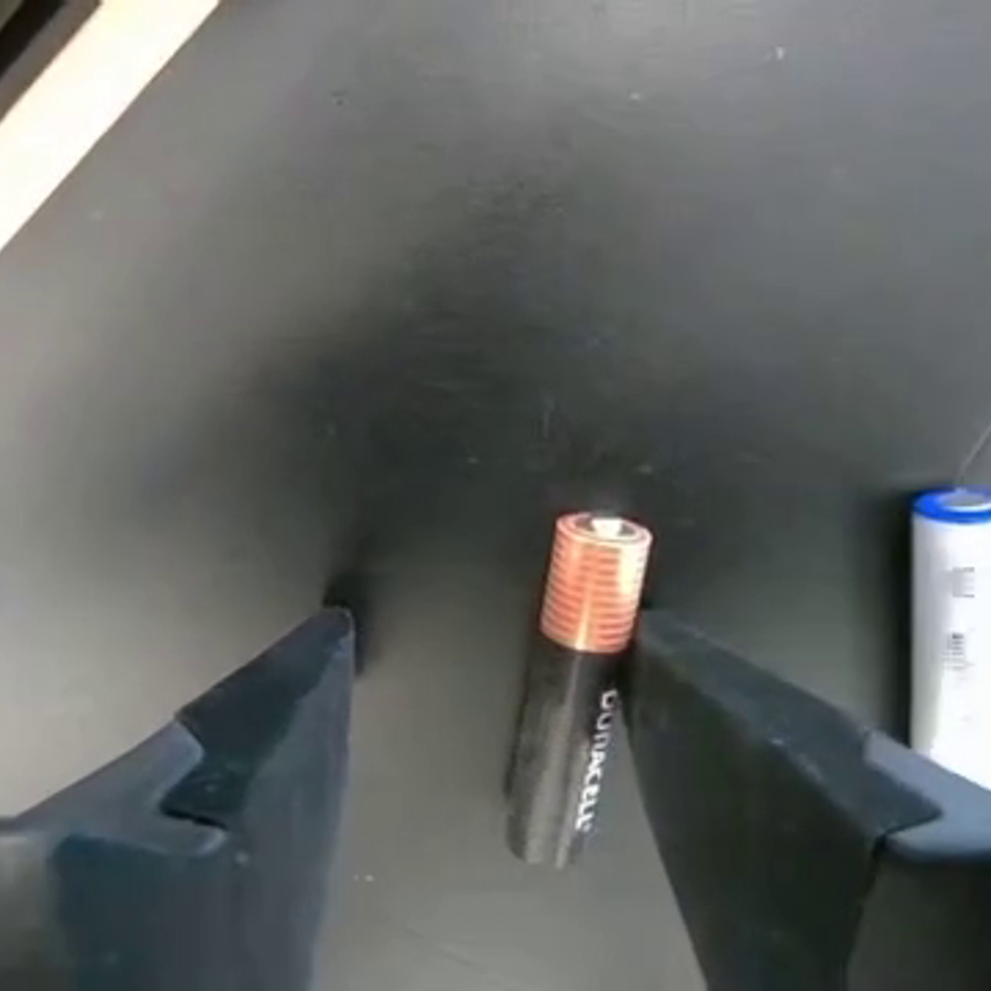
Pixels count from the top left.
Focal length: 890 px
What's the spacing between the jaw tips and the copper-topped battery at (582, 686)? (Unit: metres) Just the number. 0.013
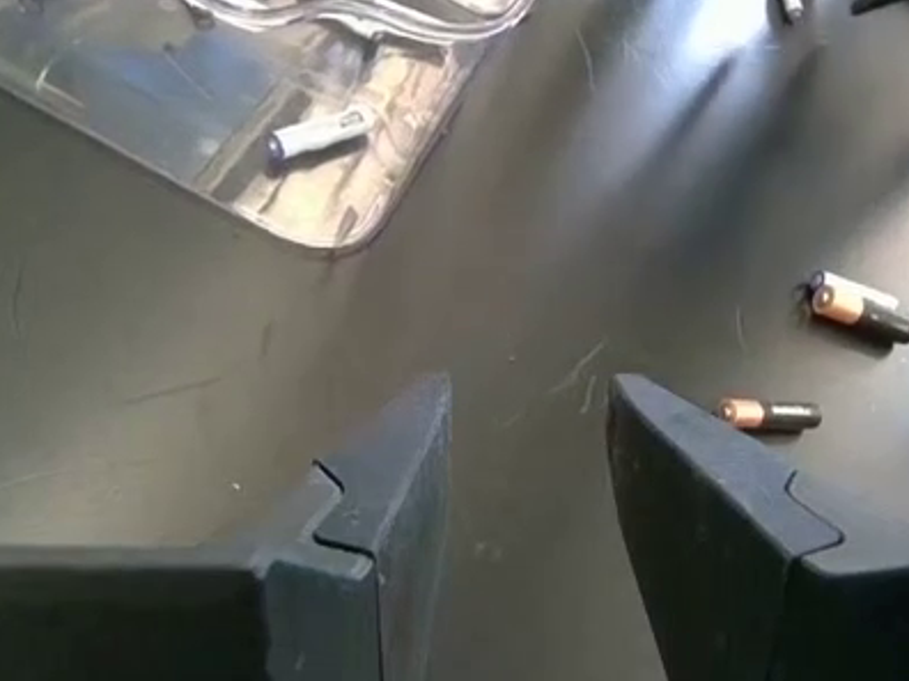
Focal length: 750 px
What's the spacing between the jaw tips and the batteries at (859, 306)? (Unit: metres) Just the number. 0.267
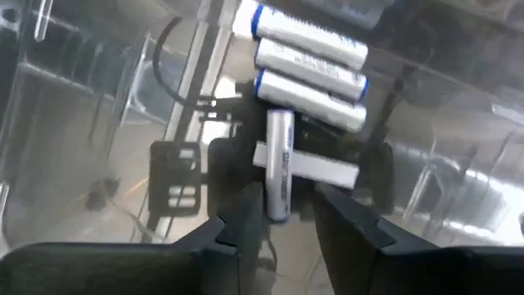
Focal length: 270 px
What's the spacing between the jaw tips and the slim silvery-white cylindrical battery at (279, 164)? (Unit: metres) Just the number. 0.017
